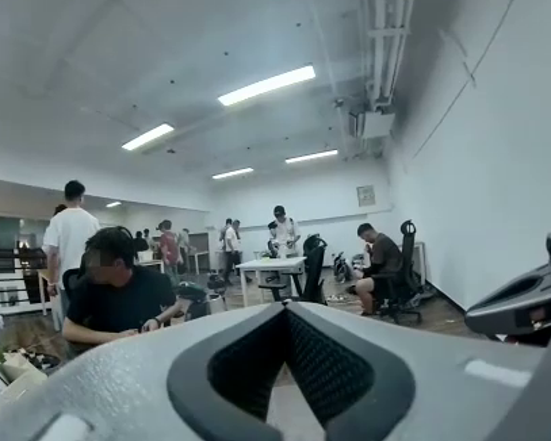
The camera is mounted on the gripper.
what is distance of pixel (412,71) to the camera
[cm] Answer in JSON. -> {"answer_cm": 194}
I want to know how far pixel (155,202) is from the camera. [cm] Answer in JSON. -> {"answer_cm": 471}
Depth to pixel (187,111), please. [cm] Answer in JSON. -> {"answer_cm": 337}
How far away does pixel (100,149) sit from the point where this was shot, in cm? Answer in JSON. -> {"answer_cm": 340}
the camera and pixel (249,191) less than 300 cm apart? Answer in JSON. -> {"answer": false}
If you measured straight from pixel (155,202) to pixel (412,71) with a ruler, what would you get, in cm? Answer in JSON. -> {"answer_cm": 572}
